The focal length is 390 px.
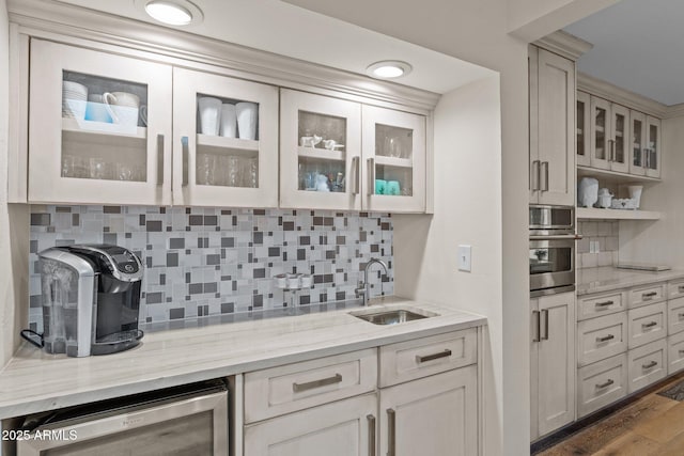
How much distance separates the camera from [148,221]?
170 centimetres

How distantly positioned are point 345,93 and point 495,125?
0.72 metres

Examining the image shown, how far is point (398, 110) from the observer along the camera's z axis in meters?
2.04

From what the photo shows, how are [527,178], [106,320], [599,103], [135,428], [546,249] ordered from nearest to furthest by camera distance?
[135,428], [106,320], [527,178], [546,249], [599,103]

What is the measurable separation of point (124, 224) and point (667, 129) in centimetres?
462

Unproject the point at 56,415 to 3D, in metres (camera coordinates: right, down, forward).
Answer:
(-0.74, 0.48, 1.02)

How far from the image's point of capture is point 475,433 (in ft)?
6.03

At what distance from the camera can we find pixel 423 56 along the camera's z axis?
167 cm

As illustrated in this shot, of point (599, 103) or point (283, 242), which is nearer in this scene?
point (283, 242)

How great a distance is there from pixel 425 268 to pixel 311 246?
0.65m

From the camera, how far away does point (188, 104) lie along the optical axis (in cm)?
150

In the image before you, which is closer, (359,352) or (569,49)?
(359,352)

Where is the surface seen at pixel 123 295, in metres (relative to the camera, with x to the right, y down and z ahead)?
(-0.75, 0.23, 1.35)

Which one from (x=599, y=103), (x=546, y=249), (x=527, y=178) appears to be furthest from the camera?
(x=599, y=103)

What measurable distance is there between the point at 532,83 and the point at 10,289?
2.67 m

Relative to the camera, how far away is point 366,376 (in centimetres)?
150

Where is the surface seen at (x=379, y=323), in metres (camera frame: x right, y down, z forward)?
(0.19, 0.49, 2.02)

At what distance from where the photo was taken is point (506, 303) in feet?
6.10

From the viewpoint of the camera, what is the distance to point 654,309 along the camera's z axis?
3.15 m

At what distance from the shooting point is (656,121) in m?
3.72

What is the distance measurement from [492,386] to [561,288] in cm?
94

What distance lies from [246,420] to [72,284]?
2.28 feet

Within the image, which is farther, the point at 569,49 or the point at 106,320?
the point at 569,49
